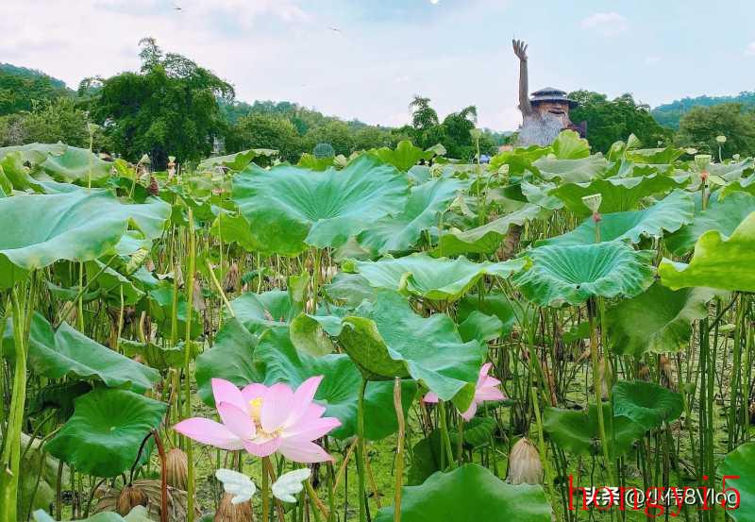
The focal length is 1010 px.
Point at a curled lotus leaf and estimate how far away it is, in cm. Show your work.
Location: (430, 274)
Edge pixels: (345, 270), (527, 266)
Apparent size = √((527 − 345)² + (270 − 266)²) = 182 px
Physical size ≈ 40.0 cm
Distance = focal length × physical size ÷ apparent size = 1010 × 40.0 ÷ 182 = 222.0 cm
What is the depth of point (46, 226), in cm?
202.0
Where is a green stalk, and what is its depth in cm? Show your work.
Location: (598, 389)
Edge pixels: (589, 304), (612, 483)
Apparent size = √((612 − 589)² + (483 − 304)²) = 180 px
Physical size ≈ 42.0 cm
Distance = focal length × physical size ÷ apparent size = 1010 × 42.0 ÷ 180 = 235.7 cm
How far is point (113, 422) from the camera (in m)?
2.28
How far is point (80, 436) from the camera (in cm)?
217.7
